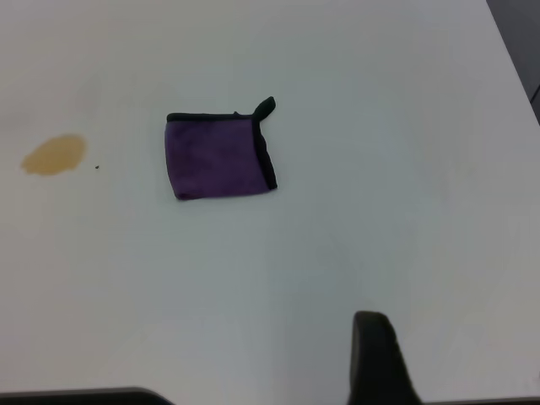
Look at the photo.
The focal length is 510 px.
Input: Sanity check: how long is the stain really? (in cm)
Output: 7.4 cm
Input: What depth would a depth sensor at the camera report for the stain? (in cm)
Output: 59.4 cm
Input: From the camera, how far is the rag? (in cm)
Output: 57.8 cm
